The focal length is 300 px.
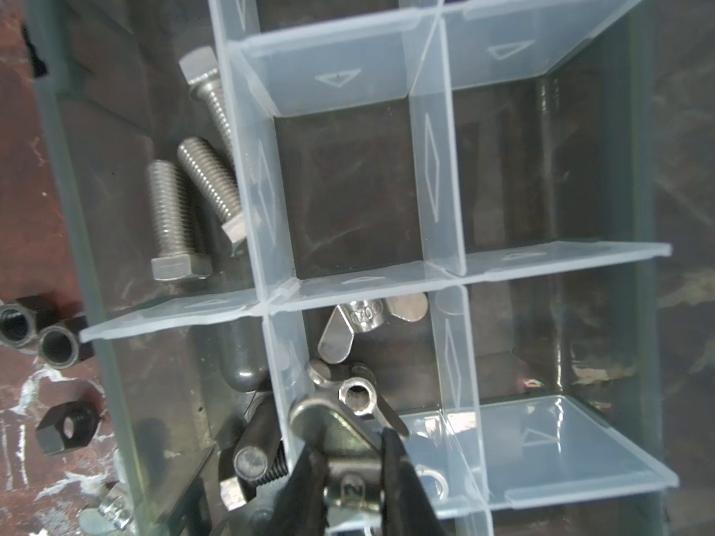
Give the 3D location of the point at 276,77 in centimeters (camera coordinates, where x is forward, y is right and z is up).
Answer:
(10.3, -2.8, 6.1)

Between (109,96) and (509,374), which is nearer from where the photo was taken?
(109,96)

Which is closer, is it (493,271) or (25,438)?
(493,271)

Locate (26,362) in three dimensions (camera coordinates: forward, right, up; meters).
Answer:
(0.155, -0.175, -0.046)

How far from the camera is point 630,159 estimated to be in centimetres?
10.4

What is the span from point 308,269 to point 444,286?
0.247 ft

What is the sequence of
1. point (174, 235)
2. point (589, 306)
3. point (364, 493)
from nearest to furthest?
point (364, 493) → point (174, 235) → point (589, 306)

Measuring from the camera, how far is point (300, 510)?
0.210 feet

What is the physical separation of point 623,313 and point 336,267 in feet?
0.383

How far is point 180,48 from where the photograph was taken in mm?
137

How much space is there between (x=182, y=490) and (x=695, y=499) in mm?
265

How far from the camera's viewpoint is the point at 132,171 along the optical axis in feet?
0.411

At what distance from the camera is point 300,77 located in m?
0.107

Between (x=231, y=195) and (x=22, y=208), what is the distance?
114 mm

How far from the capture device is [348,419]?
8.1 centimetres

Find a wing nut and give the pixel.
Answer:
[356, 400]

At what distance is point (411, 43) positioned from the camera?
96 millimetres

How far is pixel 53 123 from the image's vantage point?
0.097 meters
